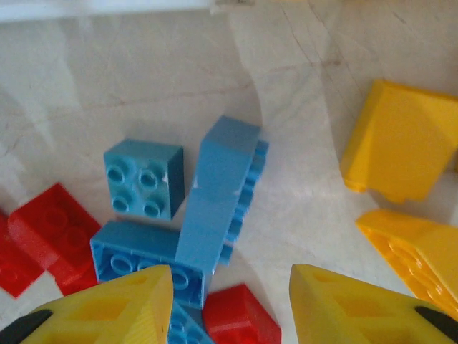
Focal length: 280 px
### Sorting the studded blue brick at (231,161) and the yellow brick at (403,143) by pixel x in ascending order, which comes first, the yellow brick at (403,143) or the studded blue brick at (231,161)?
The studded blue brick.

### After swapping the blue lego at (145,177) with the yellow brick at (403,143), is the blue lego at (145,177) on the right or left side of the yellow brick at (403,143), as seen by the camera?
Right.

### If the studded blue brick at (231,161) were moved halfway toward the blue lego at (145,177), would it then be left of the blue lego at (145,177) in the camera's view?
No.

